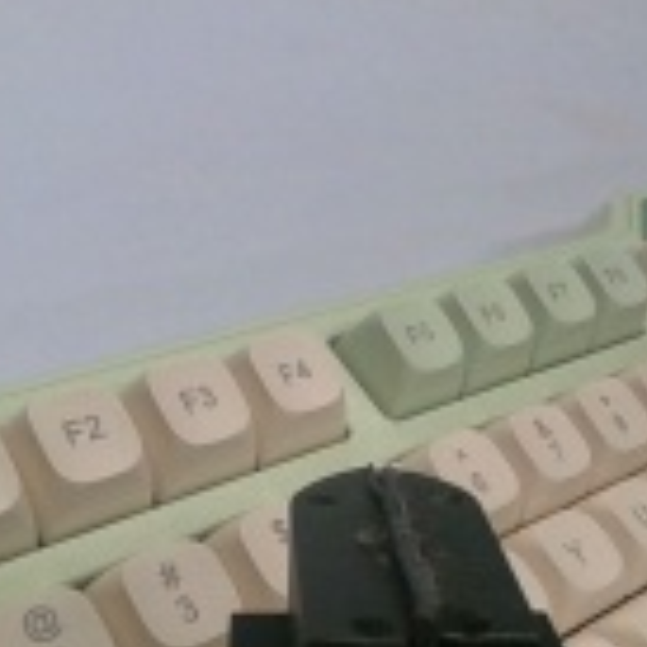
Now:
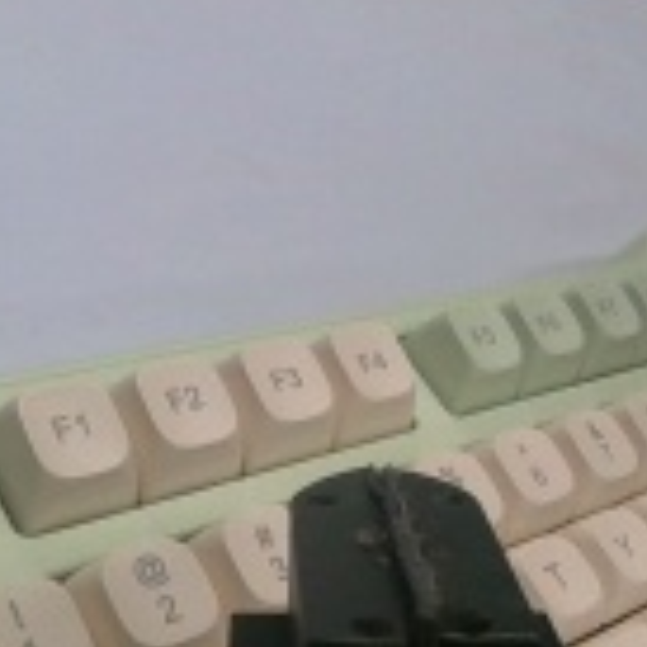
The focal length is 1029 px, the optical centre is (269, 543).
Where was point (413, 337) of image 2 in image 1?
[344, 339]
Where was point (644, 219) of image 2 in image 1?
[608, 186]
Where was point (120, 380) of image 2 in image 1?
[10, 414]
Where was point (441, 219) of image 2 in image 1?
[398, 199]
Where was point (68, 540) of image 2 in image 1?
out of view
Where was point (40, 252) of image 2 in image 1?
out of view
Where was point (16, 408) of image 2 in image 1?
out of view
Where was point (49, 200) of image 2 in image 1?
out of view
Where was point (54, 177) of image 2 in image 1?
out of view
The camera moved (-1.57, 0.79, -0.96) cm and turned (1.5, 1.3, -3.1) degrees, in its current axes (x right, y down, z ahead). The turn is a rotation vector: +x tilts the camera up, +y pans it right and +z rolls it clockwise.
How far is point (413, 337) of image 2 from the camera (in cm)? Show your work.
Match in image 1: (344, 339)
Lens distortion: small
Without the rotation = (344, 339) rotated by (-1.5, -1.3, 3.1) degrees = (330, 371)
Disparity in x = 330 − 413 = -83 px
Pixels from centre = 330 − 269 = 61 px
Depth = (focal length × move right − pixels from centre × move ahead) / disparity = (1029 × (-1.57) − 61 × (-0.96)) / (-83) = (-1615.53 − (-58.56)) / (-83) = -1556.97 / (-83) = 18.8 cm
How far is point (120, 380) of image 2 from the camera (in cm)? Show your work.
Match in image 1: (10, 414)
Lens distortion: small
Without the rotation = (10, 414) rotated by (-1.5, -1.3, 3.1) degrees = (-7, 426)
Disparity in x = -7 − 120 = -127 px
Pixels from centre = -7 − 269 = -276 px
Depth = (focal length × move right − pixels from centre × move ahead) / disparity = (1029 × (-1.57) − (-276) × (-0.96)) / (-127) = (-1615.53 − 264.96) / (-127) = -1880.49 / (-127) = 14.8 cm
